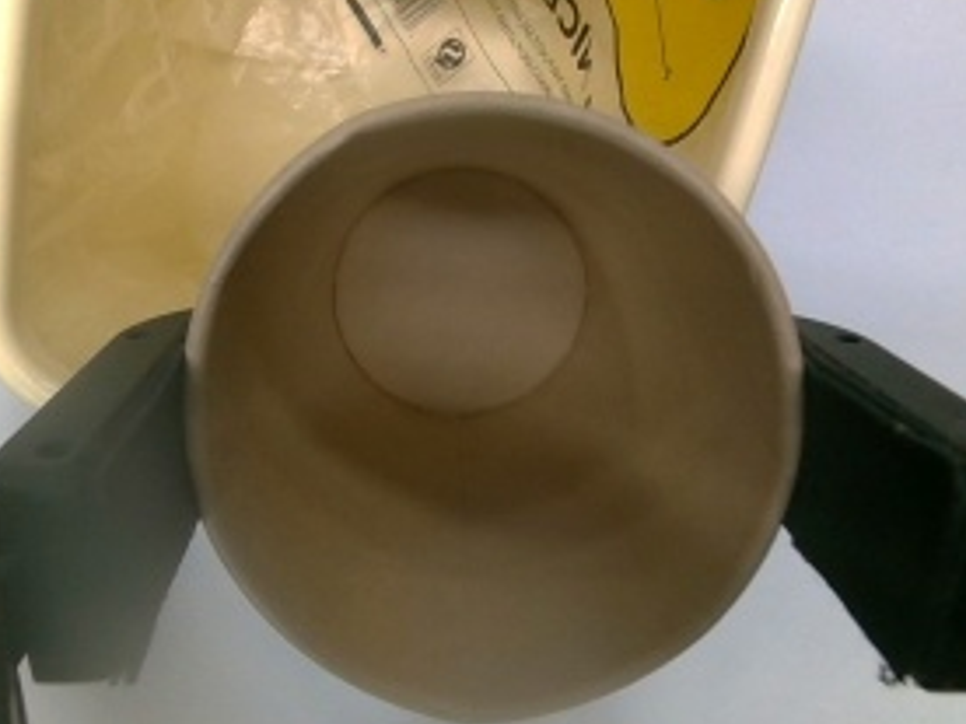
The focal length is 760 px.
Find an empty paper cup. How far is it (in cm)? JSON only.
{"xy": [495, 400], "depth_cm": 16.5}
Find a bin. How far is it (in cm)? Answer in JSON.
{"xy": [36, 155], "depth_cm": 16.9}
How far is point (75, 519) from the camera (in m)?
0.06
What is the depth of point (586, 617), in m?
0.09
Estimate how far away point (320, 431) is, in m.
0.13
